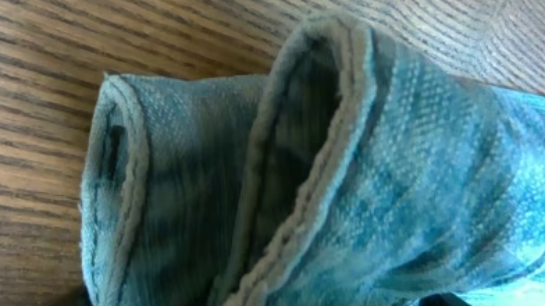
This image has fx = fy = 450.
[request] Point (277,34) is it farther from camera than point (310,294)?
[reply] Yes
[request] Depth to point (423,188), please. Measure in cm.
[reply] 6.9 centimetres
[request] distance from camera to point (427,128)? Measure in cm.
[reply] 6.8 centimetres
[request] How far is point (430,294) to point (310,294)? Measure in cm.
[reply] 2.7 centimetres
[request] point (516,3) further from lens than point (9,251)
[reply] Yes
